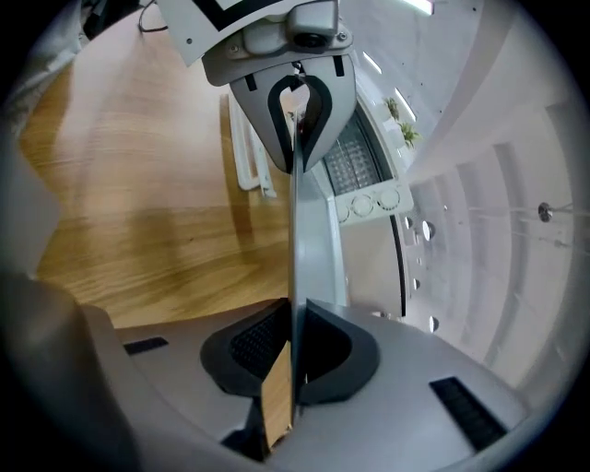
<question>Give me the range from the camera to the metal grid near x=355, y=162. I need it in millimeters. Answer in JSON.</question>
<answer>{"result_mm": 523}</answer>
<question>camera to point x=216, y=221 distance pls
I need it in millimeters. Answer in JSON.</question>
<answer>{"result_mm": 173}</answer>
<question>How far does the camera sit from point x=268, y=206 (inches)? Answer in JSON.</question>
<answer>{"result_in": 10.5}</answer>
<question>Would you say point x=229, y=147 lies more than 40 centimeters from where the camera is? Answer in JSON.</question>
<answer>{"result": false}</answer>
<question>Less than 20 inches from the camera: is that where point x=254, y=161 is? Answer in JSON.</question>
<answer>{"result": true}</answer>
